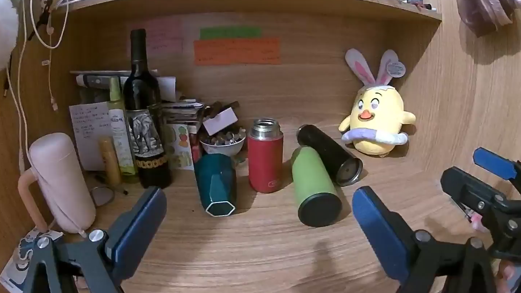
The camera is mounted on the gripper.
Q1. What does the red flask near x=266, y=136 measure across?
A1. My estimate is 59 mm.

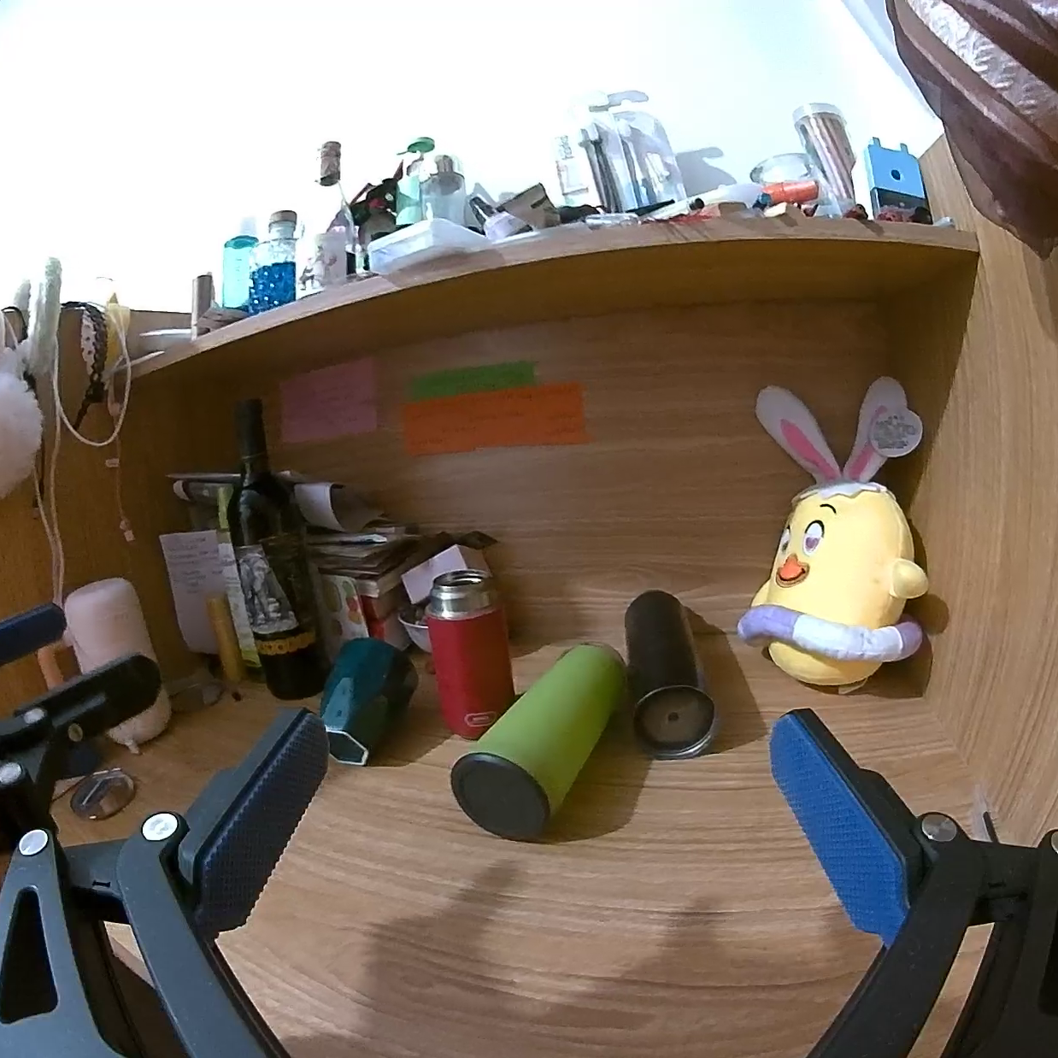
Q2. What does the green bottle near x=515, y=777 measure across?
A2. My estimate is 61 mm.

